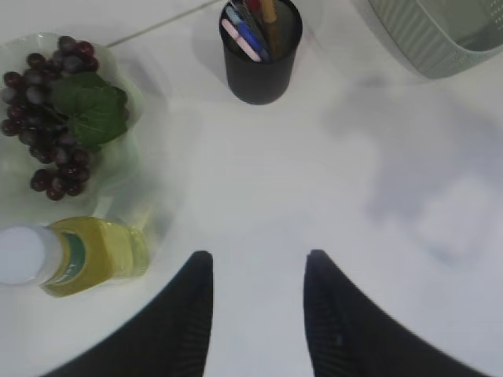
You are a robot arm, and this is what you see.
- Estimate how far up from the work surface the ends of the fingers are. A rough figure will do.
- 0.33 m
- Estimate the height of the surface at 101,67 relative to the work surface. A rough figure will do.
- 0.06 m
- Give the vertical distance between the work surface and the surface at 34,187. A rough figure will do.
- 0.03 m
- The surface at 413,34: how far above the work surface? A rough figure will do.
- 0.05 m
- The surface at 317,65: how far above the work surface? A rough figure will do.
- 0.00 m
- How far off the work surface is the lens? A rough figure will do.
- 0.45 m
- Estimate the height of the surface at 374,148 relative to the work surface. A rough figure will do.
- 0.00 m
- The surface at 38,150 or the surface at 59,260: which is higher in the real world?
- The surface at 59,260
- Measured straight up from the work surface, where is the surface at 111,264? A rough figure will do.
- 0.12 m
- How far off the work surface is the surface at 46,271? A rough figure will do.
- 0.20 m
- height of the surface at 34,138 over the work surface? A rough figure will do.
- 0.04 m
